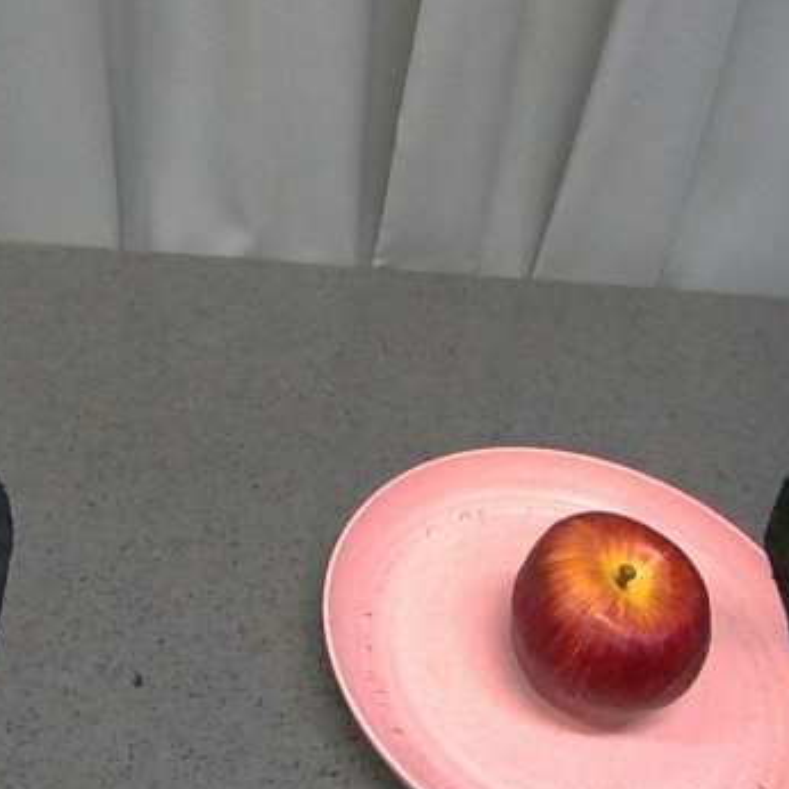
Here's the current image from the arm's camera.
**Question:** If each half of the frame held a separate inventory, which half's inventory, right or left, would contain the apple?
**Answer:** right

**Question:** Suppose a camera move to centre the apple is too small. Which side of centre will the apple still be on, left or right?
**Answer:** right

